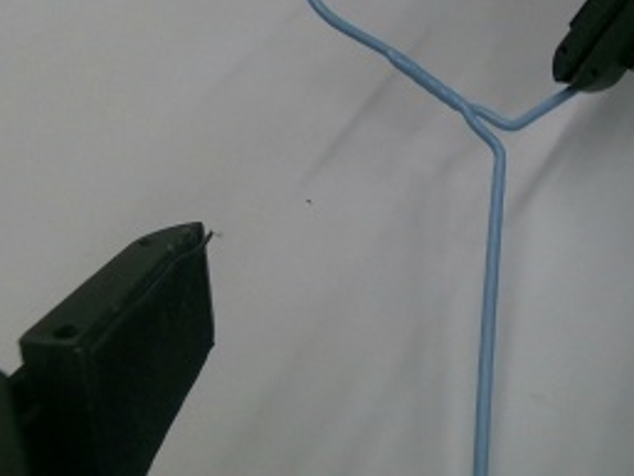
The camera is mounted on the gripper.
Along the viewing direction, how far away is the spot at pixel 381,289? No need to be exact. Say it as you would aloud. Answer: twenty-one centimetres
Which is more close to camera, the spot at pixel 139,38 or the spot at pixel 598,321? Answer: the spot at pixel 598,321
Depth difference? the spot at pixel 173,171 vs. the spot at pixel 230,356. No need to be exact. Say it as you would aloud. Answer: four centimetres
